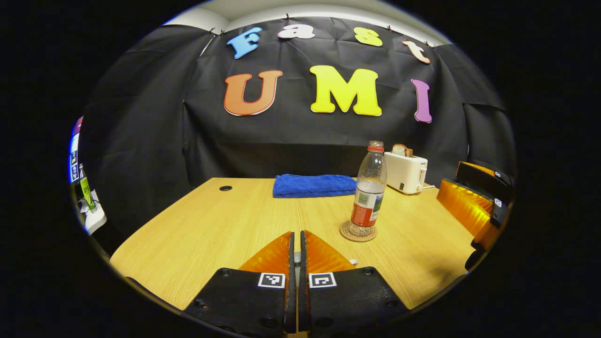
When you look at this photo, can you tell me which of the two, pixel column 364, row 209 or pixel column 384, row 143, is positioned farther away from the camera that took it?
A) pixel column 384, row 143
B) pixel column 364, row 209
A) pixel column 384, row 143
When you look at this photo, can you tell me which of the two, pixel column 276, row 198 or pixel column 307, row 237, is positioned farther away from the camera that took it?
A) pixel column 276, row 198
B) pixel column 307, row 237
A) pixel column 276, row 198
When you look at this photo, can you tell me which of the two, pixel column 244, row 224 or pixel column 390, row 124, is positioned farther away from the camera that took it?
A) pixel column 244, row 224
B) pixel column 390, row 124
B) pixel column 390, row 124
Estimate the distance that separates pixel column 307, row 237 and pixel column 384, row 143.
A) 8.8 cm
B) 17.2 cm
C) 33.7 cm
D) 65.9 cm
D) 65.9 cm
